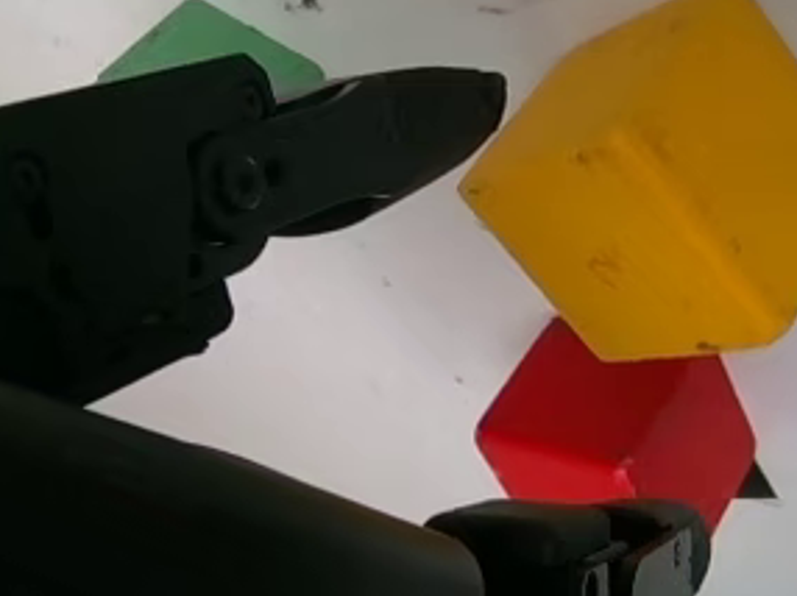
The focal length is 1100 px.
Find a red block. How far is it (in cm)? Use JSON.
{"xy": [578, 430], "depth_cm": 26.3}
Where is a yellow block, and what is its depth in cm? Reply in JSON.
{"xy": [678, 179], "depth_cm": 17.2}
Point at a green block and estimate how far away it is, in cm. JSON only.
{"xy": [213, 26], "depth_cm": 29.9}
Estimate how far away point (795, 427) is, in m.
0.28
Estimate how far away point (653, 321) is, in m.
0.19
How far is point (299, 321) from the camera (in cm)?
42.3
